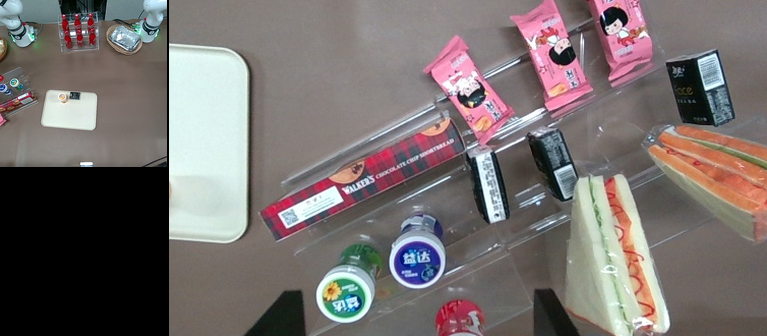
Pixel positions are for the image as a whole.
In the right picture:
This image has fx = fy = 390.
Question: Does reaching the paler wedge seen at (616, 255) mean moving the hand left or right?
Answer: right

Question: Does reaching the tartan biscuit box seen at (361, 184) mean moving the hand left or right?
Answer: left

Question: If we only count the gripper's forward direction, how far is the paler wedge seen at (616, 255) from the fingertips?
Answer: 17.9 centimetres

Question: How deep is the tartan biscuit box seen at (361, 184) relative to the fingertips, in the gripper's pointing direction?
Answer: 27.7 centimetres

